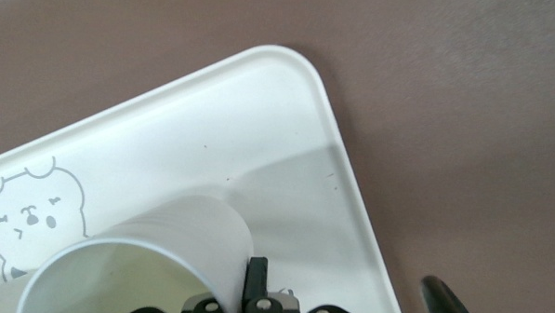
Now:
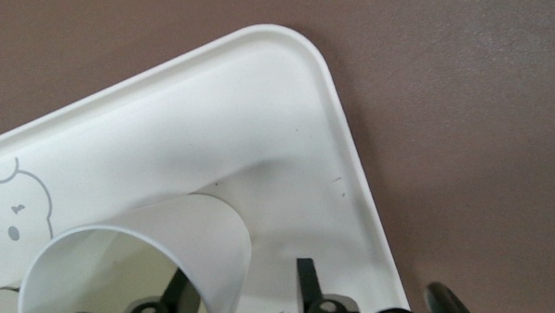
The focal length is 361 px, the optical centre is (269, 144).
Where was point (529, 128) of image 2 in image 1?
[491, 132]
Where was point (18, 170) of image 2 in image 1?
[54, 167]
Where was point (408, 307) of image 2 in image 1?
[390, 284]
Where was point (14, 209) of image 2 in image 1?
[51, 200]
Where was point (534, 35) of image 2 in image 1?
[494, 55]
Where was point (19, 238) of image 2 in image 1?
[56, 226]
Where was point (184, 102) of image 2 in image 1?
[199, 109]
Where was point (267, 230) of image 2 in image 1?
[270, 219]
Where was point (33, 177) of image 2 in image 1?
[68, 173]
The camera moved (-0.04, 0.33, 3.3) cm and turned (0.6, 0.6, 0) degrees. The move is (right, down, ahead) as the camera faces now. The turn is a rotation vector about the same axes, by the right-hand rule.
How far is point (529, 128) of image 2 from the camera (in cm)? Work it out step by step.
In image 1: (491, 132)
Lens distortion: small
Corrected for the turn = (491, 132) rotated by (-0.6, -0.6, 0) degrees = (486, 136)
Disparity in x = 486 - 529 = -43 px
Pixels from centre = 486 - 269 = 217 px
Depth = (focal length · move right - pixels from centre · move ahead) / disparity = (361 · (-0.04) - 217 · 3.3) / (-43) = (-14.44 - 716.1) / (-43) = -730.54 / (-43) = 17.0 cm
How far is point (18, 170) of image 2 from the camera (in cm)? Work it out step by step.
In image 1: (54, 167)
Lens distortion: small
Corrected for the turn = (54, 167) rotated by (-0.6, -0.6, 0) degrees = (49, 171)
Disparity in x = 49 - 18 = 31 px
Pixels from centre = 49 - 269 = -220 px
Depth = (focal length · move right - pixels from centre · move ahead) / disparity = (361 · (-0.04) - (-220) · 3.3) / 31 = (-14.44 - (-726)) / 31 = 711.56 / 31 = 23.0 cm
